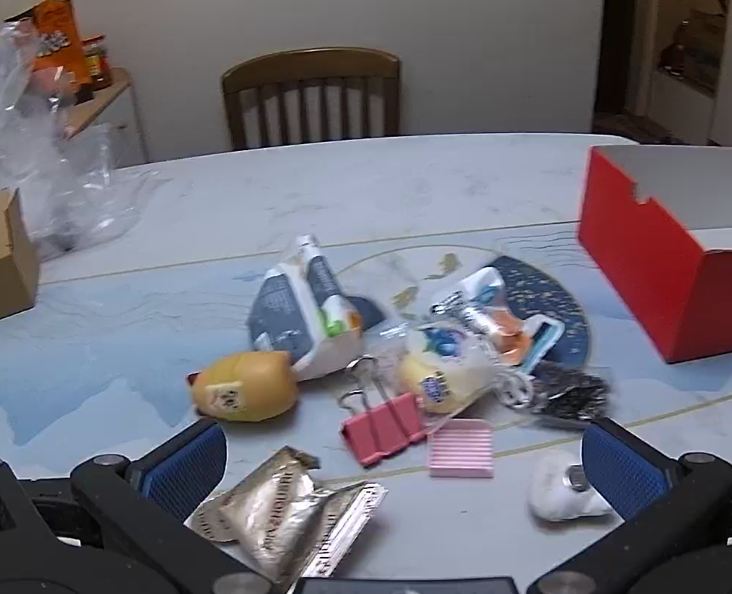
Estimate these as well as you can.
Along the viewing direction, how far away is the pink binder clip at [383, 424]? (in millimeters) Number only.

359

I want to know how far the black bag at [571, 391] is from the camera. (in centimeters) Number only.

35.8

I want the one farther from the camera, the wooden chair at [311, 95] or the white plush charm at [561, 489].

wooden chair

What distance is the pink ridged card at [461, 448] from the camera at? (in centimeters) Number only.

35.6

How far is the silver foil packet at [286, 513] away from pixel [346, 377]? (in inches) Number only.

6.1

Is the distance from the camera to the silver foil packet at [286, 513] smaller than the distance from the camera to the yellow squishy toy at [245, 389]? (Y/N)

Y

